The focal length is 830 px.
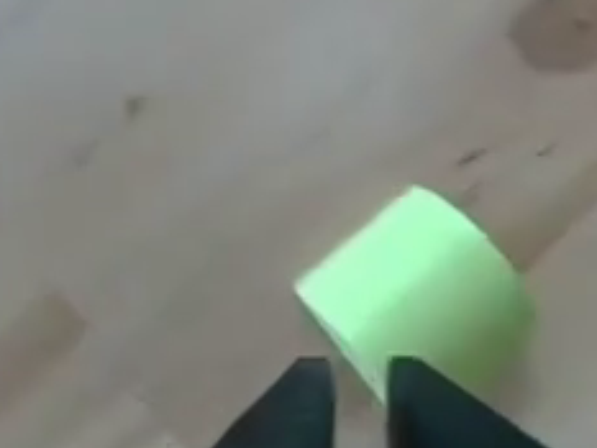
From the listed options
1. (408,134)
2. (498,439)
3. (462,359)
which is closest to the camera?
(498,439)

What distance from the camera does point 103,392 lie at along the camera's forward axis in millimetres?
135

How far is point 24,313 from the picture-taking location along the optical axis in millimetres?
132

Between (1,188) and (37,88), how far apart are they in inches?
0.68

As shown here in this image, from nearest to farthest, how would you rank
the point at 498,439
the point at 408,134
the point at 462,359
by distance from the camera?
the point at 498,439, the point at 462,359, the point at 408,134

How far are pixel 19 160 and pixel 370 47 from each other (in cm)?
6.3

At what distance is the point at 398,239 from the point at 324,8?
4.4 cm

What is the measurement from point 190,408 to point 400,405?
0.185 ft

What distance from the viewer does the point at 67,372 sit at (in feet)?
0.439

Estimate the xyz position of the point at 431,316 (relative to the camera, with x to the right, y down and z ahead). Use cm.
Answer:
(2.0, 1.4, 12.8)

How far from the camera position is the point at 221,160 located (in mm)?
142

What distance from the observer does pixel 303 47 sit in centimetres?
14.6

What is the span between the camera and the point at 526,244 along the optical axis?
0.157 m

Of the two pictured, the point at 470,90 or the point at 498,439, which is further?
the point at 470,90

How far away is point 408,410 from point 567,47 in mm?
95

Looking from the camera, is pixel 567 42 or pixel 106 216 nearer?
pixel 106 216

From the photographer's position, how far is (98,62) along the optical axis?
13.7 centimetres

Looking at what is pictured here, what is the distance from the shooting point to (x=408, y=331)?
0.416ft

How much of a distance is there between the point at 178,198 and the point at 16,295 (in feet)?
0.100

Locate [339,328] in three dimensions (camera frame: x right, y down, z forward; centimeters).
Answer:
(0.6, 1.7, 13.0)

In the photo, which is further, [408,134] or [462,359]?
[408,134]

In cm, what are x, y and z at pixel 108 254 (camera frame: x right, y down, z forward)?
(-3.1, 0.5, 13.6)

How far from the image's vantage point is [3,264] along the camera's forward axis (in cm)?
13.1
